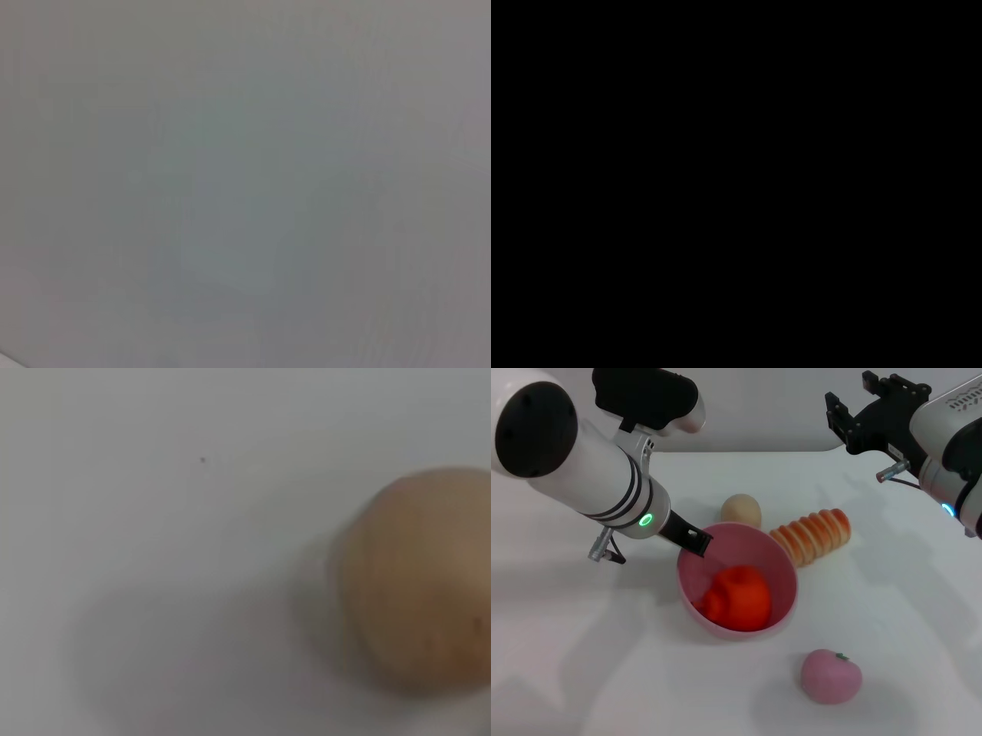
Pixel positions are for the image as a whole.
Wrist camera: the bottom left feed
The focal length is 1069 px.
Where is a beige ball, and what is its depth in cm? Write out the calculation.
Location: (456, 576)
Edge pixels: (427, 470), (484, 686)
Span in pixels = sqrt((484 - 427)^2 + (686 - 470)^2) = 223 px
Physical span ≈ 5.9 cm
Depth = focal length * physical span / span in pixels = 1069 * 5.9 / 223 = 28.3 cm
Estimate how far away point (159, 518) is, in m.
0.321
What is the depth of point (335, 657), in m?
0.299
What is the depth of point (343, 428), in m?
0.337
